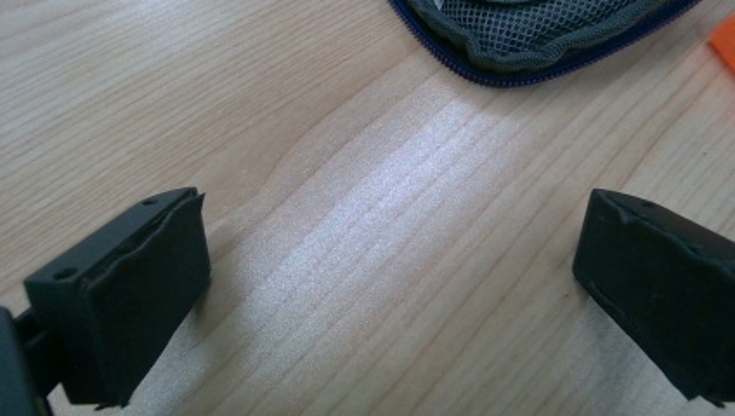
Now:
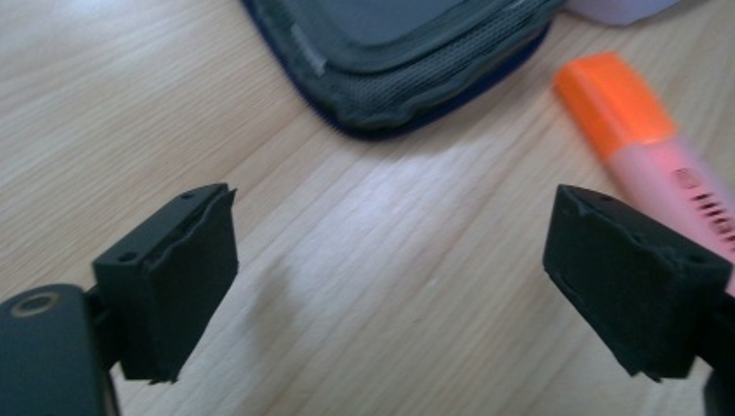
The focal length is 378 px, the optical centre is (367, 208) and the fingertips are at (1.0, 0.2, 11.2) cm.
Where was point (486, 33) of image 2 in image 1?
out of view
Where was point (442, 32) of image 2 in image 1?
out of view
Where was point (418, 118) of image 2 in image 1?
[561, 63]
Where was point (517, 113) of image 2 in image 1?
[667, 69]
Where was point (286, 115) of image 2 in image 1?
[397, 52]
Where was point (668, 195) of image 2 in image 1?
out of view
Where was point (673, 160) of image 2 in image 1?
out of view
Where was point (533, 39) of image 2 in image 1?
out of view
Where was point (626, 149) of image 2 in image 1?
out of view
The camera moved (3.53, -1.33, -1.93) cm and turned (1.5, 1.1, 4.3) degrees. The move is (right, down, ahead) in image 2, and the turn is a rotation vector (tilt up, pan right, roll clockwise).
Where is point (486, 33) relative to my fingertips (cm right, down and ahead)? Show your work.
Match in image 1: out of view, so can't triangulate
Depth by eye ~ 13.1 cm
Right of the camera = (x - centre x) * depth / focal length = (486 - 367) * 13.1 / 378 = 4.1 cm
Down from the camera = (y - centre y) * depth / focal length = (33 - 208) * 13.1 / 378 = -6.1 cm
Offset = (right, down, depth) - fingertips = (4.1, -6.1, 13.1) - (1.0, 0.2, 11.2) = (3.1, -6.3, 1.9) cm
If I closed now, would that point be between the fingertips? no
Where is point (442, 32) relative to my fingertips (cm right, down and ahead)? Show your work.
Match in image 1: out of view, so can't triangulate
Depth by eye ~ 13.3 cm
Right of the camera = (x - centre x) * depth / focal length = (442 - 367) * 13.3 / 378 = 2.6 cm
Down from the camera = (y - centre y) * depth / focal length = (32 - 208) * 13.3 / 378 = -6.2 cm
Offset = (right, down, depth) - fingertips = (2.6, -6.2, 13.3) - (1.0, 0.2, 11.2) = (1.6, -6.4, 2.1) cm
If I closed now, would that point be between the fingertips? no
